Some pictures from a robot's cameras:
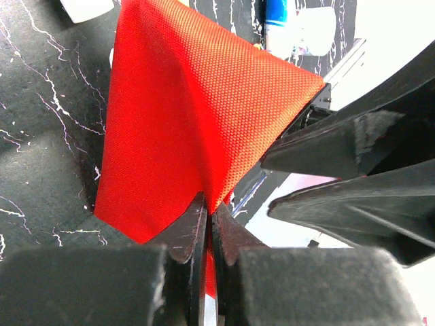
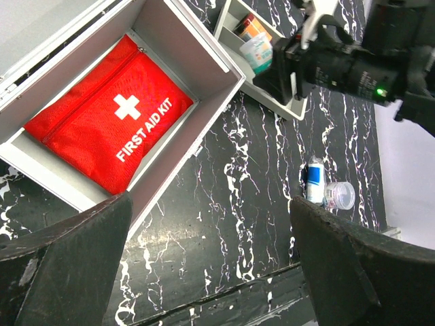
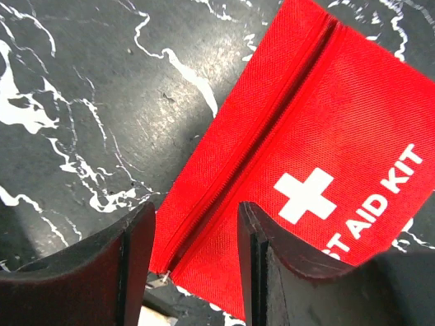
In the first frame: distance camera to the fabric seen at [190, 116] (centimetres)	12.8
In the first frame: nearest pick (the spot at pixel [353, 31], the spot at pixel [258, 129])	spot at pixel [258, 129]
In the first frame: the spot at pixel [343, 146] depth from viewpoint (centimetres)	15.2
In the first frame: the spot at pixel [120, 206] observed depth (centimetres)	20.0
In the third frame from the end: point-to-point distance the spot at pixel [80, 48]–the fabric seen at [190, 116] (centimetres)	12.3
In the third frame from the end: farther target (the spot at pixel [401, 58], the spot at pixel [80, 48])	spot at pixel [401, 58]
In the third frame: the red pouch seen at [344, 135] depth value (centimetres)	18.0
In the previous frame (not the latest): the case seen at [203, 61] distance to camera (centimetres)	35.6
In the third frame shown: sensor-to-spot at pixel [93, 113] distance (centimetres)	19.9
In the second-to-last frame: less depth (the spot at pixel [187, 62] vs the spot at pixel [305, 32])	spot at pixel [305, 32]
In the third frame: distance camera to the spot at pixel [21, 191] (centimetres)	20.9
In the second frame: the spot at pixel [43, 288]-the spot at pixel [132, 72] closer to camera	spot at pixel [43, 288]
